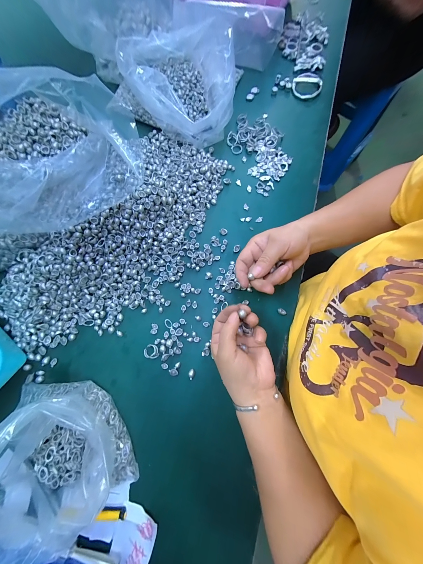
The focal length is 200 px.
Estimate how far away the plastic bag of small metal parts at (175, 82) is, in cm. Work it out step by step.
Opposite edges: (201, 22), (201, 147)
Actual span ≈ 23.1 cm
Span in pixels = 147 - 22 = 125 px
Depth = focal length · actual span / span in pixels = 200 · 23.1 / 125 = 37.0 cm
